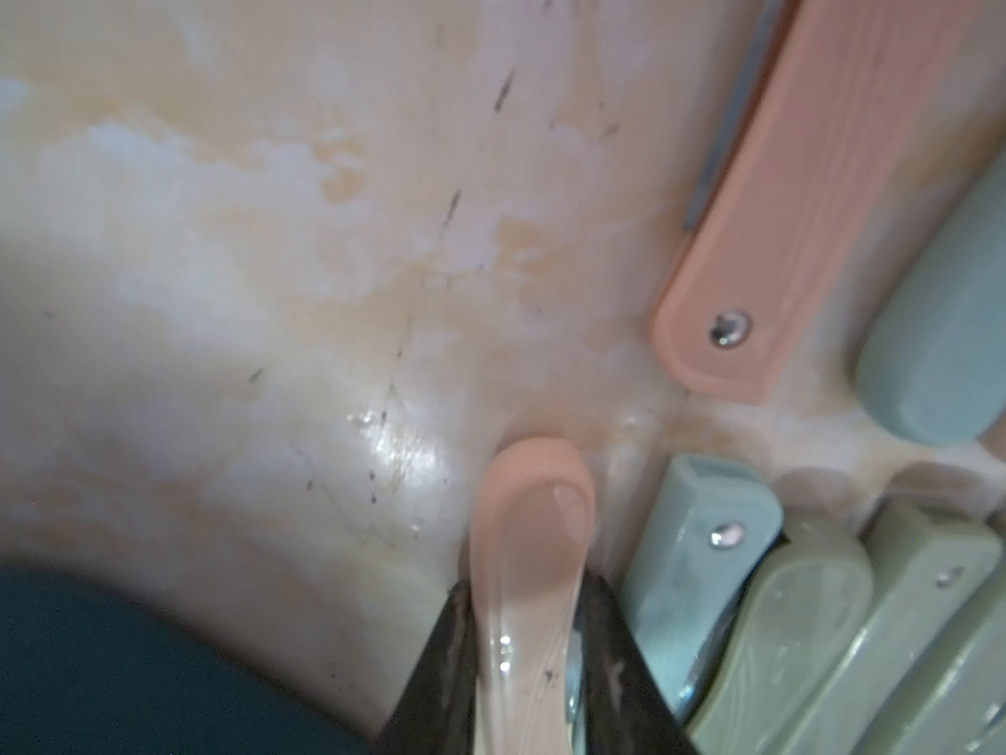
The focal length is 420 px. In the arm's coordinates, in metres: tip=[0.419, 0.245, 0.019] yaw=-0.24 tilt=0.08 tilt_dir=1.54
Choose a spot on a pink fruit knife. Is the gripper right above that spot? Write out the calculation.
Pink fruit knife: pixel (532, 524)
Spot straight below the gripper: (531, 613)
Offset right in the image: about -0.001 m
Offset up in the image: about 0.028 m
Image right, in the arm's axes = (cos(yaw), sin(yaw)) = (cos(-0.24), sin(-0.24)) = (0.971, -0.238)
Image up, in the arm's axes = (-sin(yaw), cos(yaw)) = (0.238, 0.971)
Move = offset right * image right + offset up * image up = -0.001 * (0.971, -0.238) + 0.028 * (0.238, 0.971) = (0.006, 0.027) m
Goal = tip + move = (0.419, 0.245) + (0.006, 0.027) = (0.425, 0.272) m
Length of the move = sqrt(0.006^2 + 0.027^2) = 0.028 m
Lined up (within 0.02 m)? 0.028 >= 0.02, so no
